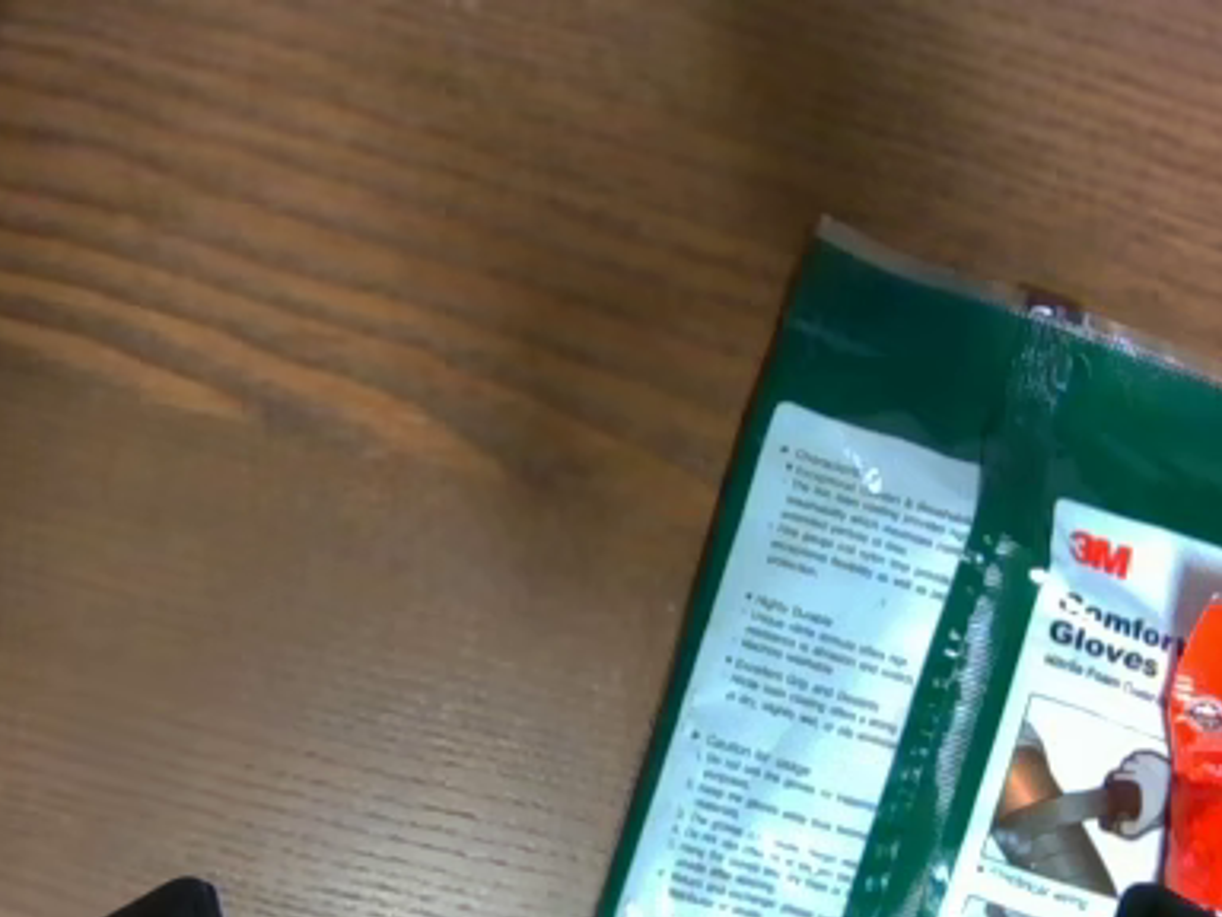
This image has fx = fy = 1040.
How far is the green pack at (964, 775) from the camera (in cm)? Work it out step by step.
Physical size ≈ 11.6 cm
Opposite edges: (673, 681), (1161, 839)
Size in pixels = √((1161 − 673)² + (839 − 681)²) = 513 px
Depth = focal length × physical size / size in pixels = 1040 × 11.6 / 513 = 23.5 cm
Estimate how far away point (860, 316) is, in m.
0.250
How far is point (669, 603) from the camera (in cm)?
24.8
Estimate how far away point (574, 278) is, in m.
0.249
